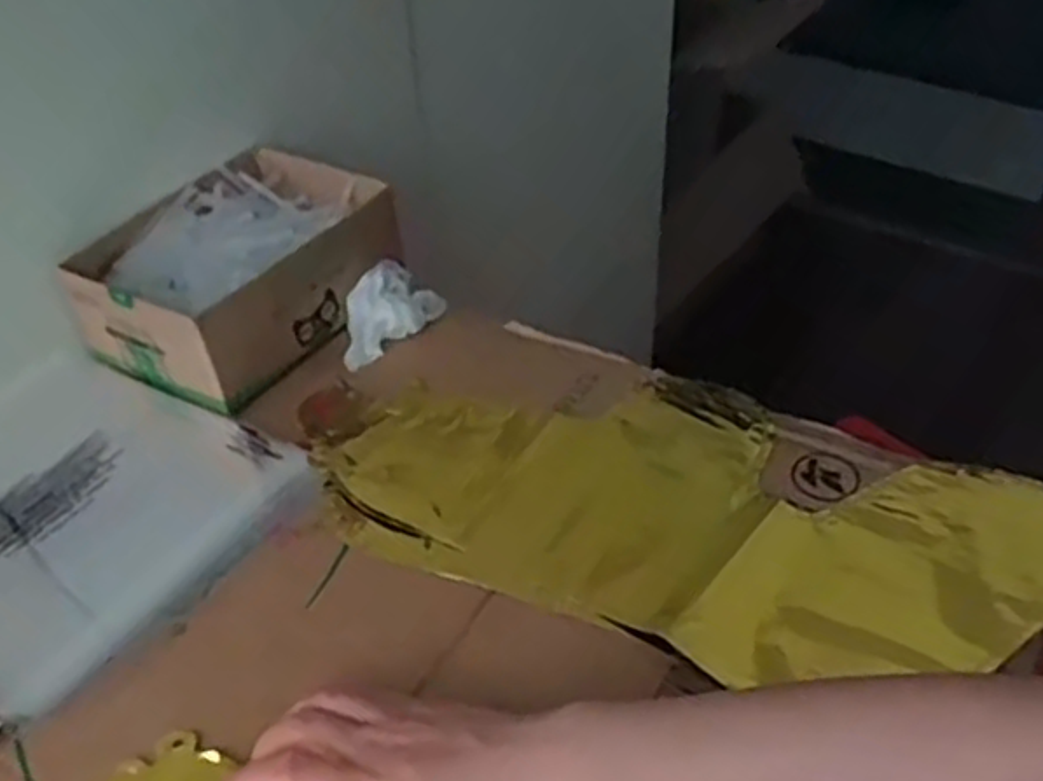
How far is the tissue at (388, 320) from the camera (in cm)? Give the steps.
Edges: (345, 365), (443, 298)
Physical size ≈ 7.9 cm
Size in the image = sqrt((443 - 345)^2 + (365 - 298)^2) = 119 px
Focal length ≈ 1020 px
Depth = focal length * physical size / size in the image = 1020 * 7.9 / 119 = 67.7 cm
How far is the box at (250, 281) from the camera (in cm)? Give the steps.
Edges: (102, 363), (386, 184)
Physical size ≈ 22.2 cm
Size in the image = sqrt((386 - 102)^2 + (363 - 184)^2) = 336 px
Depth = focal length * physical size / size in the image = 1020 * 22.2 / 336 = 67.4 cm
